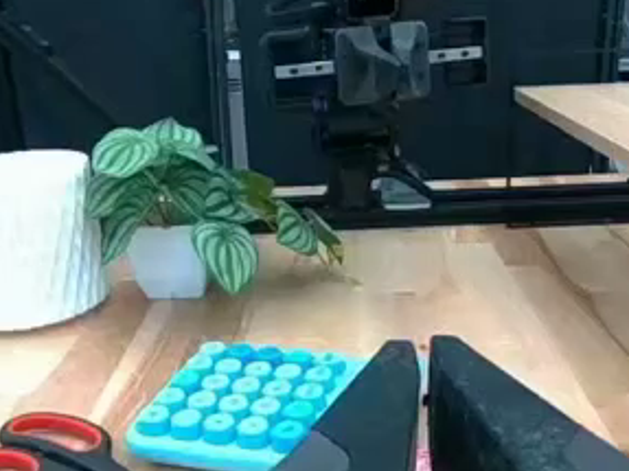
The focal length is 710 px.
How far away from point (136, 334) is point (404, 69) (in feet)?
0.94

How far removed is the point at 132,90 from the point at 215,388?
1275 mm

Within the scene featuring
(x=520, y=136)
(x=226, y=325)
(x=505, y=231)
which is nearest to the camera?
(x=226, y=325)

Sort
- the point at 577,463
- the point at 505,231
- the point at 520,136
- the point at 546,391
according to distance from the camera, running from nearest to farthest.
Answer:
the point at 577,463 < the point at 546,391 < the point at 505,231 < the point at 520,136

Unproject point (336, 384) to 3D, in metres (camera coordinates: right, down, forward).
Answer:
(0.013, 0.085, 0.405)

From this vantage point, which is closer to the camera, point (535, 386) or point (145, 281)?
point (535, 386)

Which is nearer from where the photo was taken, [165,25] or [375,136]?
[375,136]

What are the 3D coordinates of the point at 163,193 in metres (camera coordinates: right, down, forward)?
(-0.116, -0.032, 0.554)

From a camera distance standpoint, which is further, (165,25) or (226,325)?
(165,25)

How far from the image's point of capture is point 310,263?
67.3 cm

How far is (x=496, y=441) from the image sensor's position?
7.0 centimetres

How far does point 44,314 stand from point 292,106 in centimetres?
25.7

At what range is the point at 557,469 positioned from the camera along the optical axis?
0.06m

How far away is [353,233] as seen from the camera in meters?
0.75

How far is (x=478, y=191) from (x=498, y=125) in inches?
30.18

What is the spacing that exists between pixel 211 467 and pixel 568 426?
328mm

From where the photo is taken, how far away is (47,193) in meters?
0.54

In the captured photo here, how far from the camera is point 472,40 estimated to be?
1.930ft

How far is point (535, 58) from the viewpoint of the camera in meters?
1.49

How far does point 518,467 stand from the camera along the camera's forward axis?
0.212 feet

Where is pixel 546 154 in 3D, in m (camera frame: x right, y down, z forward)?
(0.496, -0.172, 1.493)

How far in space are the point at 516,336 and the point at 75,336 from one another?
336 millimetres

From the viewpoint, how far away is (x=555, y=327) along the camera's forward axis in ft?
1.72
